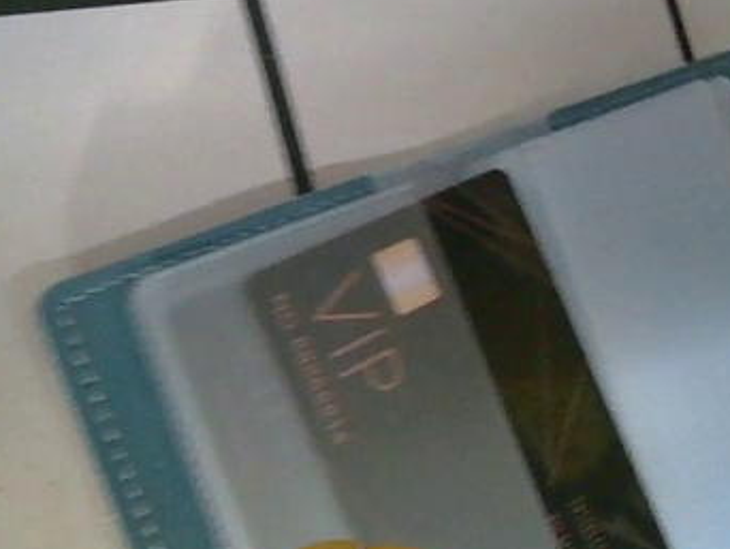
**Question:** Estimate the camera's range to the surface at (434, 349). Use centimetres.
**Answer:** 14.1

**Question:** Estimate the camera's range to the surface at (244, 505). Use centimetres.
**Answer:** 12.6

**Question:** Estimate the camera's range to the surface at (494, 372). Use centimetres.
**Answer:** 14.4

**Question:** Estimate the camera's range to the surface at (611, 353). Use centimetres.
**Answer:** 15.7

**Question:** Estimate the camera's range to the surface at (602, 477). Use centimetres.
**Answer:** 15.1

**Question:** Estimate the camera's range to the surface at (82, 144). Use centimetres.
**Answer:** 12.9

